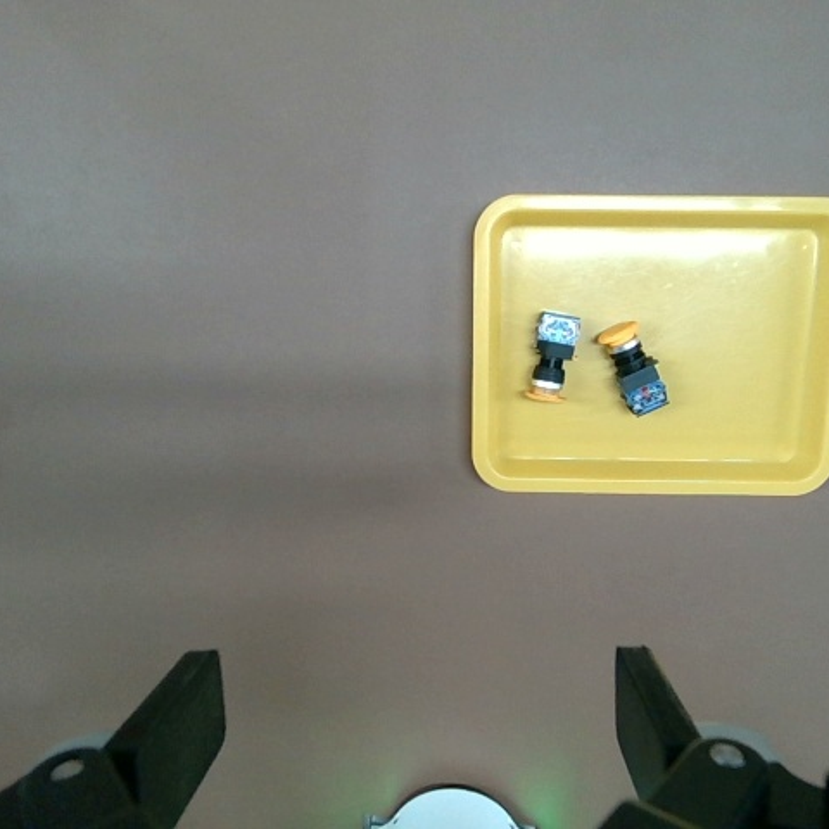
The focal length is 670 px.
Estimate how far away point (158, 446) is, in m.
0.651
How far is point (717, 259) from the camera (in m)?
0.602
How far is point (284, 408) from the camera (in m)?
0.639
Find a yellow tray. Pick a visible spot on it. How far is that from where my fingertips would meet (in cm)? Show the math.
Where the fingertips would meet: at (419, 660), depth ~ 16.4 cm
Yellow tray: at (738, 285), depth ~ 60.6 cm
Forward = object depth - fingertip depth = 60.6 - 16.4 = 44.2 cm
Right of the fingertips ~ 26.1 cm
Down from the fingertips ~ -17.9 cm
Straight-line distance = sqrt(forward**2 + right**2 + down**2) = sqrt(44.2**2 + 26.1**2 + (-17.9)**2) = 54.4 cm
